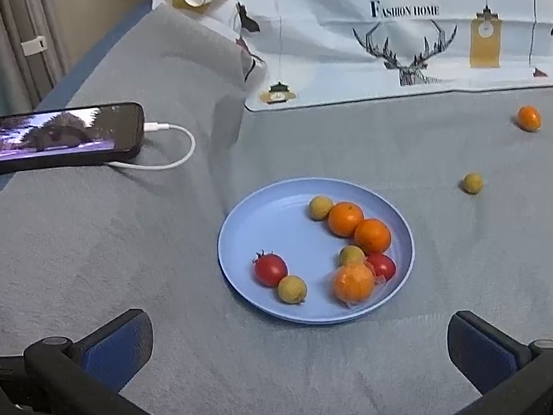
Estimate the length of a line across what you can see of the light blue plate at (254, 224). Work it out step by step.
True span ≈ 19.6 cm
Edges: (217, 251), (415, 251)
Span in pixels = 415 - 217 = 198 px
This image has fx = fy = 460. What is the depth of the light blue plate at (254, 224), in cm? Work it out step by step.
Distance = focal length * true span / span in pixels = 460 * 19.6 / 198 = 45.5 cm
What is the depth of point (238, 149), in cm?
60.8
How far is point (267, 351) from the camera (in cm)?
38.0
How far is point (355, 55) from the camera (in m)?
0.77
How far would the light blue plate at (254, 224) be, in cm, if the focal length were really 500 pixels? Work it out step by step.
Distance = focal length * true span / span in pixels = 500 * 19.6 / 198 = 49.5 cm
